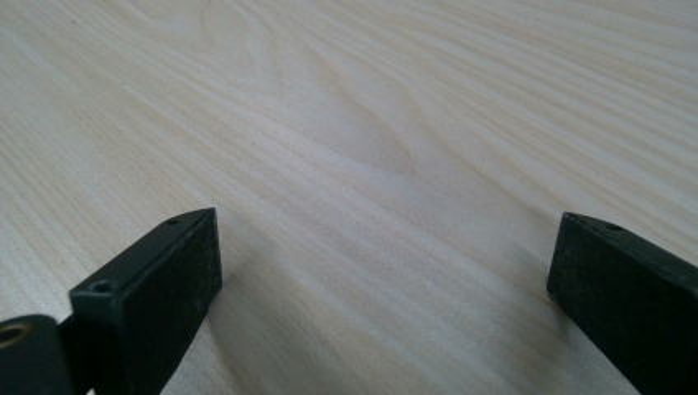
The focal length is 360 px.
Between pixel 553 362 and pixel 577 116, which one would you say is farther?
pixel 577 116

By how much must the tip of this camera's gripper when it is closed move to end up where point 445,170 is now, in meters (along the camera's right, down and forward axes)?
(0.022, -0.015, 0.003)

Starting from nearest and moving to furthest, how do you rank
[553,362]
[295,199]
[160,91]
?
[553,362] < [295,199] < [160,91]

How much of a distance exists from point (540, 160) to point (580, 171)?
0.50 inches

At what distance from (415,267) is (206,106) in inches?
3.60

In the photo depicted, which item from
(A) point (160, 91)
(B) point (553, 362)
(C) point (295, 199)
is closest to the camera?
(B) point (553, 362)

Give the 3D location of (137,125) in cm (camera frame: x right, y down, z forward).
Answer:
(-7.4, -2.5, 12.4)

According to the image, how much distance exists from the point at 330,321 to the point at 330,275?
0.012 m

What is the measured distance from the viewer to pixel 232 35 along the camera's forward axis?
0.476 ft

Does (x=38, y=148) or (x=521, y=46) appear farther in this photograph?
(x=521, y=46)

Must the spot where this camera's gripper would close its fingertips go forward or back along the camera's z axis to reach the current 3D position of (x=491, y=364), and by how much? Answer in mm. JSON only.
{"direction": "back", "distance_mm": 23}

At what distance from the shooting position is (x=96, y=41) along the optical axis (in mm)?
144

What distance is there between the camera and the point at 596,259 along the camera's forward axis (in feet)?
0.235

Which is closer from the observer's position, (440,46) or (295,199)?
(295,199)

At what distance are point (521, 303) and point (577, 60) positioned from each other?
102 mm

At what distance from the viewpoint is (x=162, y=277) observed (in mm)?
61

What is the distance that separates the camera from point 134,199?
0.111 m

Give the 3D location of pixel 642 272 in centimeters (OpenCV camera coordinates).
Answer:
(5.1, 1.3, 6.2)

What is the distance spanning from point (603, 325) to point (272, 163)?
0.314 feet

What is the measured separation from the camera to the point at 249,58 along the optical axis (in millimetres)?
139

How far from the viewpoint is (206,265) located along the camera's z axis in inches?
3.04

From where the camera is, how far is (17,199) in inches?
4.36

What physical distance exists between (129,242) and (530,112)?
13.8 centimetres

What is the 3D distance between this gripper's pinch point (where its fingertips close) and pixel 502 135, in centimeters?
5.3

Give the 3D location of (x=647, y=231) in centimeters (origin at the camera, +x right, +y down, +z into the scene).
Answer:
(8.9, 1.0, 10.6)

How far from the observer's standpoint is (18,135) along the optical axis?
0.122m

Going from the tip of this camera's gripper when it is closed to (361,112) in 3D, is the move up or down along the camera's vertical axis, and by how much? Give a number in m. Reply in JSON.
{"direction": "up", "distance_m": 0.036}
